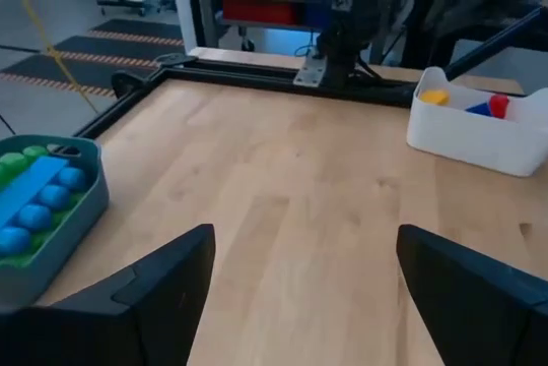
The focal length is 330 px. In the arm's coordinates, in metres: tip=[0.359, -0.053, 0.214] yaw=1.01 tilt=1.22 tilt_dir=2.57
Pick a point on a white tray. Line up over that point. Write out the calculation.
White tray: pixel (486, 128)
Going straight down, the gripper lands: below the picture
Error right in the picture ≈ 0.277 m
Error up in the picture ≈ 0.315 m
Picture right, in the arm's axes = (cos(yaw), sin(yaw)) = (cos(1.01), sin(1.01)) = (0.532, 0.847)
Picture up, in the arm's axes = (-sin(yaw), cos(yaw)) = (-0.847, 0.532)
Move = error right × picture right + error up × picture up = 0.277 × (0.532, 0.847) + 0.315 × (-0.847, 0.532) = (-0.119, 0.402) m
Goal = tip + move = (0.359, -0.053) + (-0.119, 0.402) = (0.240, 0.349) m
Distance to move = √((-0.119)² + 0.402²) = 0.419 m
Already lined up (within 0.02 m)? 0.419 ≥ 0.02, so no
